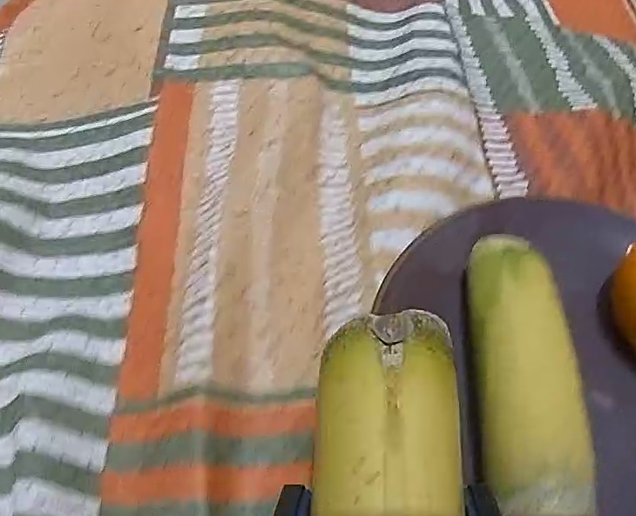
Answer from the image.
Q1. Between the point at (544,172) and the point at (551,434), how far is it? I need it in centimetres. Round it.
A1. roughly 18 centimetres

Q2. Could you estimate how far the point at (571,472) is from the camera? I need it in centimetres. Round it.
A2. It's roughly 14 centimetres from the lens.

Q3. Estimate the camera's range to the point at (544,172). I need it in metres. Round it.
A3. The point at (544,172) sits about 0.28 metres away.

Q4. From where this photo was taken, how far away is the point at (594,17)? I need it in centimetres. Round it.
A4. Depth: 41 centimetres.

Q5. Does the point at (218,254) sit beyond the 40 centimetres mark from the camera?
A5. Nope.

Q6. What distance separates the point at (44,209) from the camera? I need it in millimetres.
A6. I'd estimate 256 millimetres.

